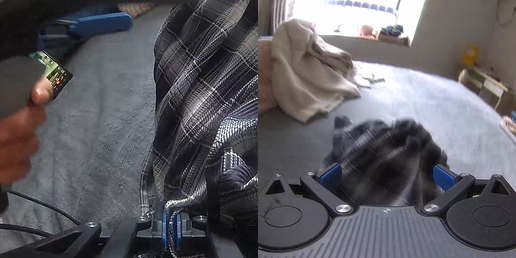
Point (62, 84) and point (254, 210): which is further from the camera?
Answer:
Point (62, 84).
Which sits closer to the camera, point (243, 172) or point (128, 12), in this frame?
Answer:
Point (243, 172).
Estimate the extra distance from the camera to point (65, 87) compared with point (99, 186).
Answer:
27 centimetres.
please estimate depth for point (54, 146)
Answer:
39 centimetres.
